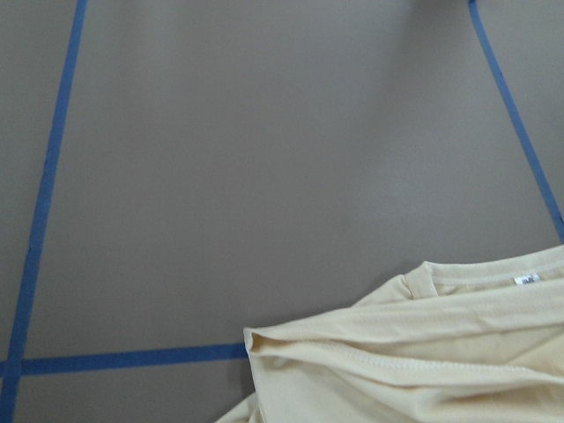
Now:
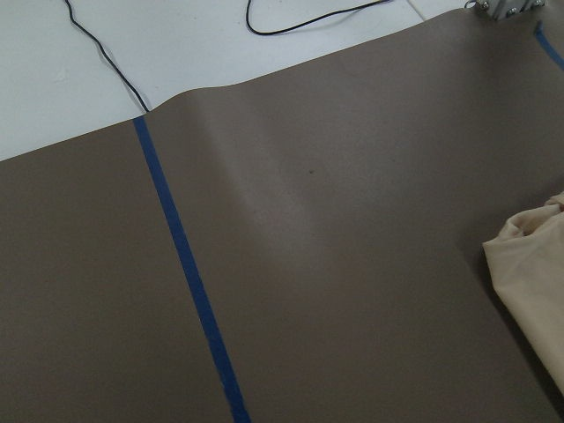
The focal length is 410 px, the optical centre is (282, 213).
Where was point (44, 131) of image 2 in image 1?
out of view
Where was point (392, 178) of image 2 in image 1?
[272, 66]
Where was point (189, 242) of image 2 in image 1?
[78, 58]
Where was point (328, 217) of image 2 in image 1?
[201, 75]
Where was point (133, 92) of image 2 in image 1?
out of view
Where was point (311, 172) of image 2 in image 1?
[206, 41]
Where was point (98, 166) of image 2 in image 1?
out of view
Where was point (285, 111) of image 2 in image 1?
out of view
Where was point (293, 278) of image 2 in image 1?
[146, 107]
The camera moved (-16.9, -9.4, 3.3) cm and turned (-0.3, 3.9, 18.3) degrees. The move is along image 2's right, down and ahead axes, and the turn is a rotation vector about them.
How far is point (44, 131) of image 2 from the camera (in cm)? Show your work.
In image 1: out of view, so can't triangulate
Estimated depth ≈ 49.3 cm
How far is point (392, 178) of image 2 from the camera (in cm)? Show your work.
In image 1: (272, 66)
Lens distortion: small
With the camera's turn undone = (272, 66) rotated by (0.3, -3.9, -18.3) degrees = (198, 78)
Shift in x = 198 − 392 = -194 px
Pixels from centre = 198 − 282 = -84 px
Depth = (focal length × move right − pixels from centre × move ahead) ÷ shift = (410 × (-16.9) − (-84) × 3.3) ÷ (-194) = (-6929 − (-277.2)) ÷ (-194) = -6651.8 ÷ (-194) = 34.3 cm
